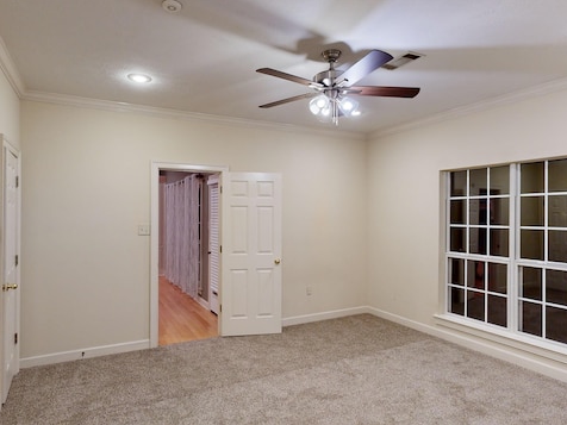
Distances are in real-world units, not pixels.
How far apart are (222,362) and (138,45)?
9.31ft

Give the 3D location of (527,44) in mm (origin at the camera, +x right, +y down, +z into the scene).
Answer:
(1673, -1157, 2705)

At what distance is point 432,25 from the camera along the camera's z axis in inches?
95.0

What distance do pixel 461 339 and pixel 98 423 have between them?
11.8 feet

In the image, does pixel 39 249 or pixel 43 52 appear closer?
pixel 43 52

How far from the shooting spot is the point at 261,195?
4551 mm

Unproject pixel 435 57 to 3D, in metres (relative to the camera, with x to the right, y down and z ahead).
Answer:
(1.12, -1.15, 2.89)

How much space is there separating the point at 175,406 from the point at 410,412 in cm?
174

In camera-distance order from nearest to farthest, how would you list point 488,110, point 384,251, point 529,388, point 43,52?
point 43,52 → point 529,388 → point 488,110 → point 384,251

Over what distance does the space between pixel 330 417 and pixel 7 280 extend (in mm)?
2657

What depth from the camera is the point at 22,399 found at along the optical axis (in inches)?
113

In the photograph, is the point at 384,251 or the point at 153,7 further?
the point at 384,251

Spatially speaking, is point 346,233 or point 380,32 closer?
point 380,32

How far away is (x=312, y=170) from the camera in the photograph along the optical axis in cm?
507

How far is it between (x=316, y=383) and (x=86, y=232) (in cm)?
262

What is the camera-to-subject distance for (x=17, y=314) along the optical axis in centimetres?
333

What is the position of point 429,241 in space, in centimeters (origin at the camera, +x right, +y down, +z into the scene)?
(172, 34, 459)

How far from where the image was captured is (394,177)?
5078 mm

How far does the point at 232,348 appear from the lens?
404 centimetres

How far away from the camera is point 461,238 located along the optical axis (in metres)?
4.47

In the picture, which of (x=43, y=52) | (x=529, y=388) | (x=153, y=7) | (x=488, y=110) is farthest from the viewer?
(x=488, y=110)

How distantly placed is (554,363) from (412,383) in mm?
1308

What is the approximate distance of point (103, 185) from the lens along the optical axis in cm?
381
